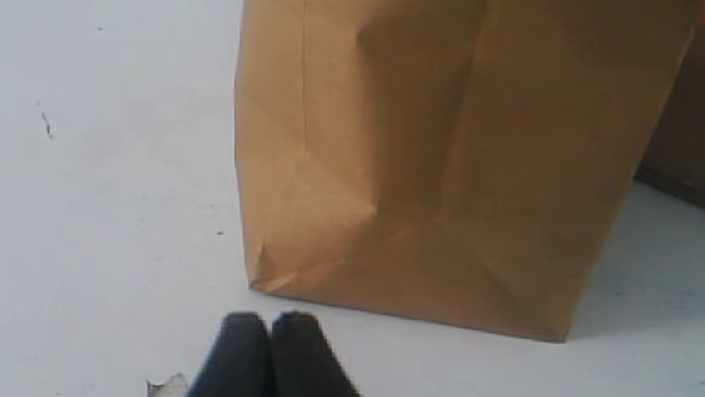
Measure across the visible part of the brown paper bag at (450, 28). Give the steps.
Real size: about 16.2 cm
Endpoints: (247, 0), (677, 60)
Apparent size = sqrt((677 - 247)^2 + (60 - 0)^2) = 434 px
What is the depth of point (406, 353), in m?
0.36
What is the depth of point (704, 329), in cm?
39.4
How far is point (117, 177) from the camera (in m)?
0.45
